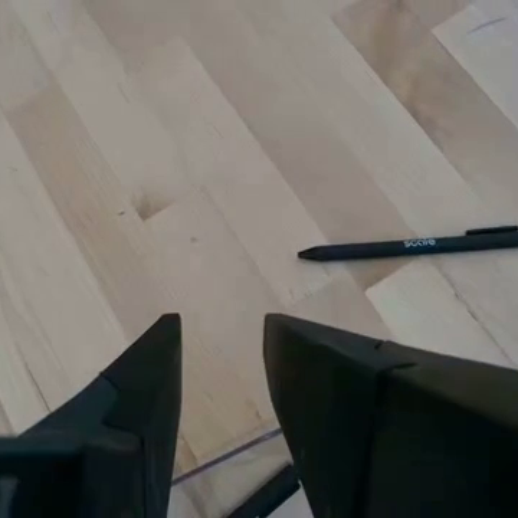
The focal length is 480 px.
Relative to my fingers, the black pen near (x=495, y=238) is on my right.
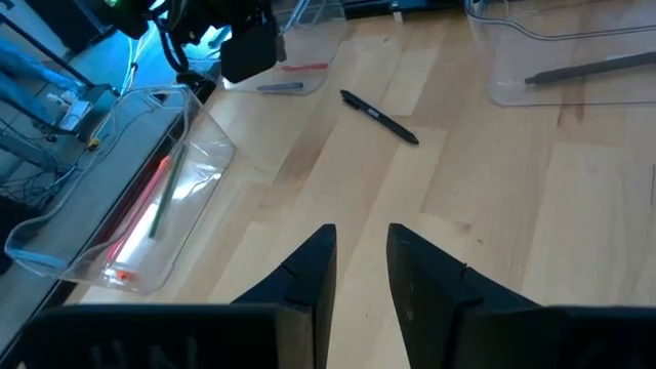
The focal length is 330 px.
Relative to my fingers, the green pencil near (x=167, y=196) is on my left.
